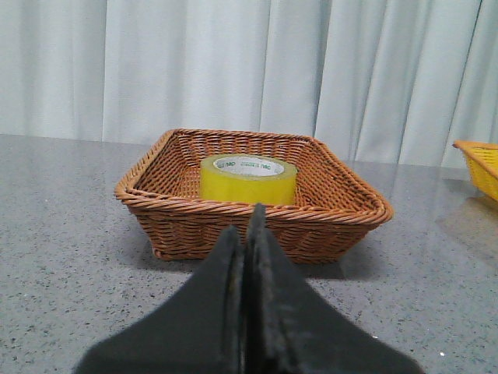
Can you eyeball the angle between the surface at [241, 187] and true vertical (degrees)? 7
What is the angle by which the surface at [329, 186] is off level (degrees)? 65
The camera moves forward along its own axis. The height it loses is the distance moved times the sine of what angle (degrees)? 18
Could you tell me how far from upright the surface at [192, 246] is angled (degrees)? 24
